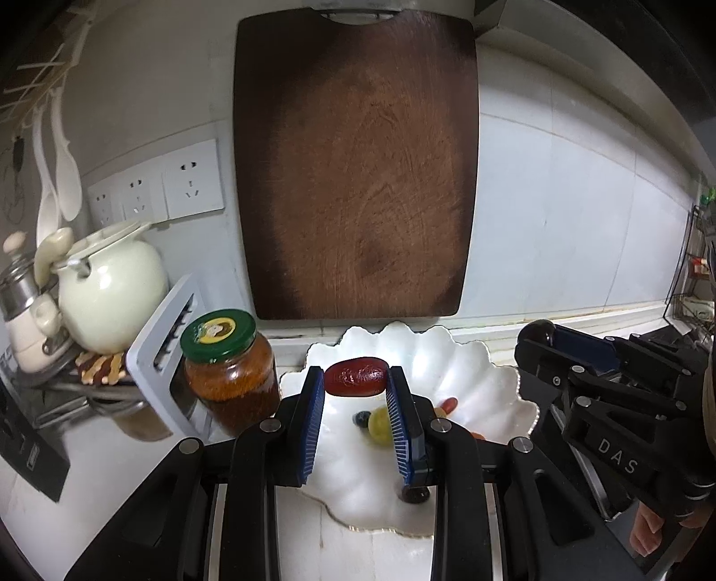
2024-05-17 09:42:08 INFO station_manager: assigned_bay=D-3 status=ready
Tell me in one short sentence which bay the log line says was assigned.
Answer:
The assigned bay is D-3.
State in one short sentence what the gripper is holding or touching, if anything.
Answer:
The gripper is holding a shiny, dark red, oval object that looks like a date.
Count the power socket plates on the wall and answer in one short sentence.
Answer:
There are three power socket plates on the wall.
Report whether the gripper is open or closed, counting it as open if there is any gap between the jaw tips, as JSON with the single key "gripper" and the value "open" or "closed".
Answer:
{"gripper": "open"}
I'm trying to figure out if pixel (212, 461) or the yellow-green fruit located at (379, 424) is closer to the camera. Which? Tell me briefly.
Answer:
The closer one is pixel (212, 461).
